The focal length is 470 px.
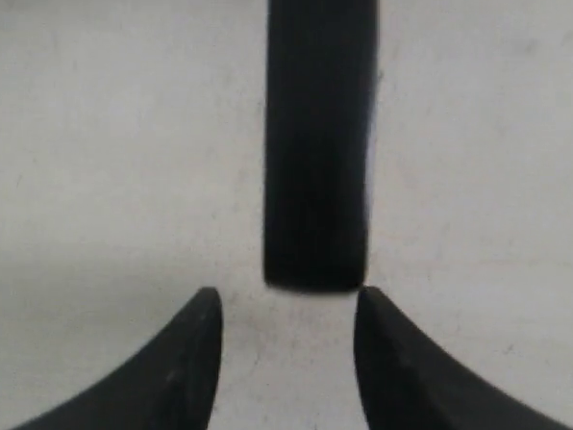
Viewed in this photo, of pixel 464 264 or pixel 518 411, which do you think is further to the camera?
pixel 464 264

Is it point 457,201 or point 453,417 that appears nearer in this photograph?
point 453,417

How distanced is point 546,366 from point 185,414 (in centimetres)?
11.6

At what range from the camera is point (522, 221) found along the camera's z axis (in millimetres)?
149

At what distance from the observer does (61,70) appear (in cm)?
16.2

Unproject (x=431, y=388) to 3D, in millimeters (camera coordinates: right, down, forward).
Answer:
(23, 27, 75)

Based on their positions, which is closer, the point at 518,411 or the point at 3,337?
the point at 518,411

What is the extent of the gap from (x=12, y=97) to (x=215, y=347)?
0.12 meters

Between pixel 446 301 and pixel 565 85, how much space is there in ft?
0.26

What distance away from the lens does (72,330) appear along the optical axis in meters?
0.16

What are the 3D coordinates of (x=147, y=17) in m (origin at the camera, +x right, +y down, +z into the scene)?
(-0.048, -0.068, 0.161)

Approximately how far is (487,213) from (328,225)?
0.05 meters

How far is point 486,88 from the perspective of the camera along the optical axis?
15.2cm

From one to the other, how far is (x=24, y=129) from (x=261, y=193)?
83 millimetres

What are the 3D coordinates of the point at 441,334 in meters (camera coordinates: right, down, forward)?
(0.048, 0.037, 0.149)

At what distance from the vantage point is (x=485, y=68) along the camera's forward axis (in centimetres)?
15.3

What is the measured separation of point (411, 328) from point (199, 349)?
42 mm

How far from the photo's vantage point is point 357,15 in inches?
6.12

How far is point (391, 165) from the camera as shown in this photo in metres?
0.15

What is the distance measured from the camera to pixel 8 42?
16.4 centimetres

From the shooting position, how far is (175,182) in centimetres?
15.7
